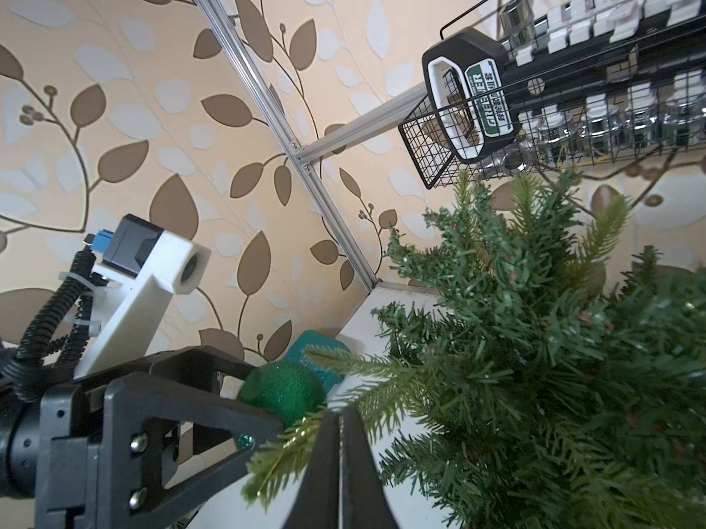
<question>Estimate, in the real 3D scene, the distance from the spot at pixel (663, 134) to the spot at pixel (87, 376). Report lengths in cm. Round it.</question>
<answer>42 cm</answer>
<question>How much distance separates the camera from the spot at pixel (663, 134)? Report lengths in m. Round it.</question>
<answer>0.24 m</answer>
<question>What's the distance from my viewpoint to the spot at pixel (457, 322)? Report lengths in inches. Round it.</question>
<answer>7 in</answer>
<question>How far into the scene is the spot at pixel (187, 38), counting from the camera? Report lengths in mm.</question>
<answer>634 mm</answer>
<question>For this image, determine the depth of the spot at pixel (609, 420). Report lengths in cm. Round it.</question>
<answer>16 cm</answer>
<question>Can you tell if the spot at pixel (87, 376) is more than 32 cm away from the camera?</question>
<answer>no</answer>
